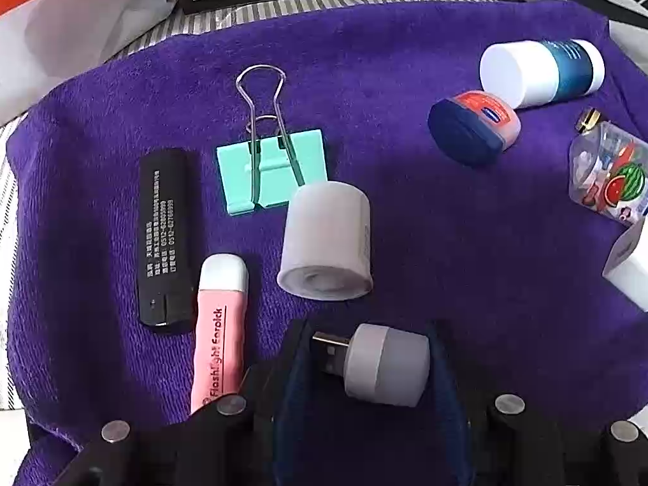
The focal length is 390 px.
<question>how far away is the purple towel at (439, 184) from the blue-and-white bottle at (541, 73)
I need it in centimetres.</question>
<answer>I'd say 8.2 centimetres.</answer>
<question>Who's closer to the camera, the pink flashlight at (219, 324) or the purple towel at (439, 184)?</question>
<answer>The pink flashlight is nearer.</answer>
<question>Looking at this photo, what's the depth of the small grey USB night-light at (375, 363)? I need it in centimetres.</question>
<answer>Roughly 10.4 centimetres.</answer>
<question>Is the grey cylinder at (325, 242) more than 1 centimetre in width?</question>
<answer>Yes</answer>
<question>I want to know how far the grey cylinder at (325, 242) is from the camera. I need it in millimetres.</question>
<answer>Looks like 116 millimetres.</answer>
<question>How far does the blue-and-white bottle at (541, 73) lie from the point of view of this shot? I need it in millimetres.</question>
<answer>Around 171 millimetres.</answer>
